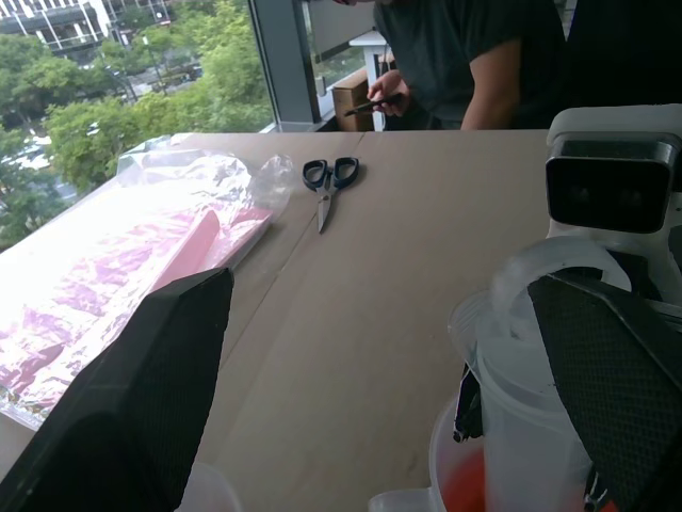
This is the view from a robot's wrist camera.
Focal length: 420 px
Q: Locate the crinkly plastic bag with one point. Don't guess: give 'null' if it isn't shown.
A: (129, 245)
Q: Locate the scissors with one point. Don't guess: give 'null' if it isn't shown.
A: (328, 185)
